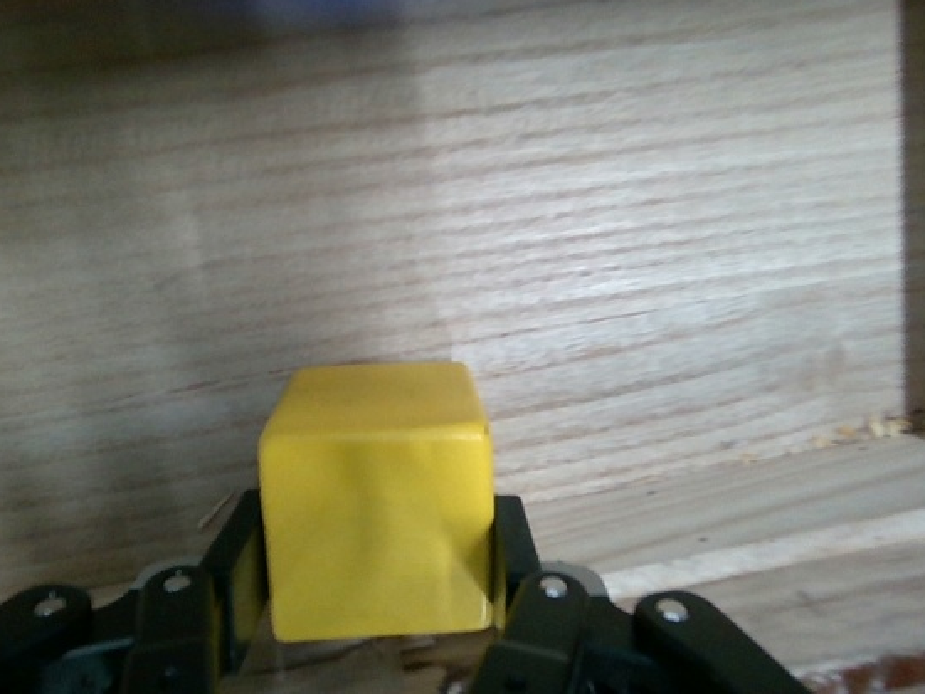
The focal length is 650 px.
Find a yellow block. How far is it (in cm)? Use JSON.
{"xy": [375, 451], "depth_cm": 14.0}
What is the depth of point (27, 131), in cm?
16.8
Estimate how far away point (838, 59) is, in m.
0.18
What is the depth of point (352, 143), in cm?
17.7
